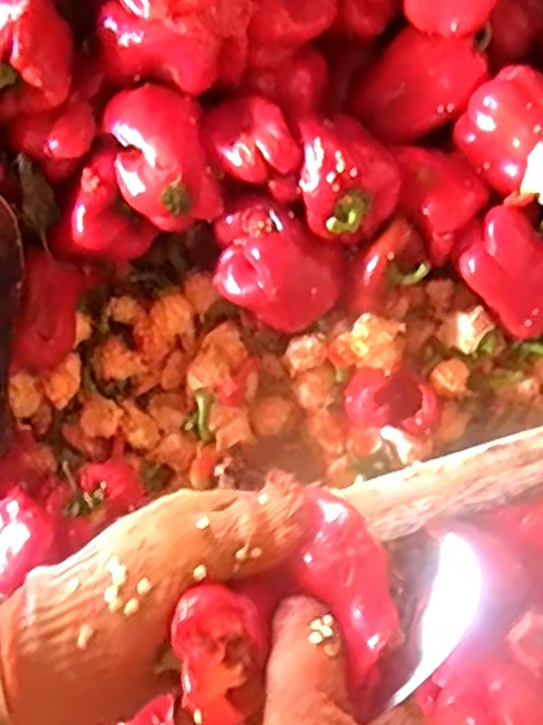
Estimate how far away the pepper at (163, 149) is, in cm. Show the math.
Edges: (142, 85), (180, 230)
Physical size: about 12.2 cm
Size in the image = sqrt((180 - 142)^2 + (230 - 85)^2) = 150 px
Focal length: about 800 px
Depth = focal length * physical size / size in the image = 800 * 12.2 / 150 = 65.1 cm
